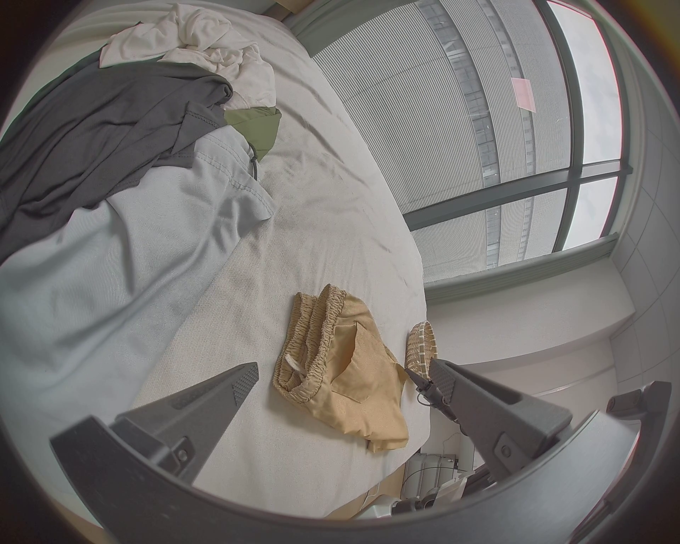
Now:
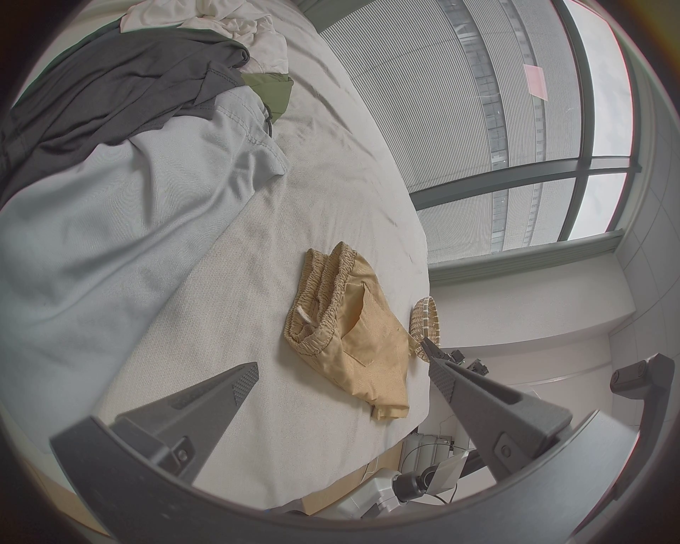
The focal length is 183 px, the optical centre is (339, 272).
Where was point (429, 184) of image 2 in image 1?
[422, 202]
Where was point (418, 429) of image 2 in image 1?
[420, 450]
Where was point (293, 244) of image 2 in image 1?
[281, 288]
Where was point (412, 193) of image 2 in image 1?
[406, 214]
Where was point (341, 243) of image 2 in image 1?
[328, 286]
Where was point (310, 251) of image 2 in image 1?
[299, 295]
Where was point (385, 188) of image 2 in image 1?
[377, 215]
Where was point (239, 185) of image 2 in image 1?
[223, 235]
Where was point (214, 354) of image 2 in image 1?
hidden
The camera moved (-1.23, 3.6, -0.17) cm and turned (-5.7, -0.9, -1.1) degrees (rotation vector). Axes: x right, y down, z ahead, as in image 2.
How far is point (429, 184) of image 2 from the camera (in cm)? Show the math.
Same point in image 1: (422, 202)
Lens distortion: too large to triangulate
Depth by eye: about 129.2 cm
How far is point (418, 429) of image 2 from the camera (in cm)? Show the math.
Same point in image 1: (420, 450)
Lens distortion: too large to triangulate
Depth by eye: about 184.9 cm
